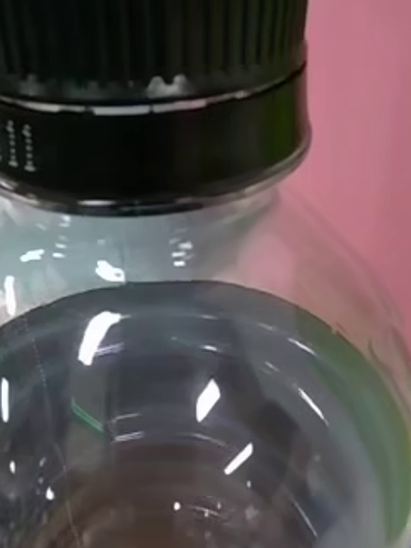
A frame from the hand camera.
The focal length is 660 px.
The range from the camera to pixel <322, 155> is 17.6 centimetres.
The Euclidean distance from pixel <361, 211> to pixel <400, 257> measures 1.6 centimetres.
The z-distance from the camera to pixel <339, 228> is 18.3 centimetres.
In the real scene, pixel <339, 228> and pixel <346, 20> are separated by 5.4 centimetres, point to point.
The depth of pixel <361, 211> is 17.6 centimetres.
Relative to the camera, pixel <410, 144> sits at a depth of 16.0 centimetres.
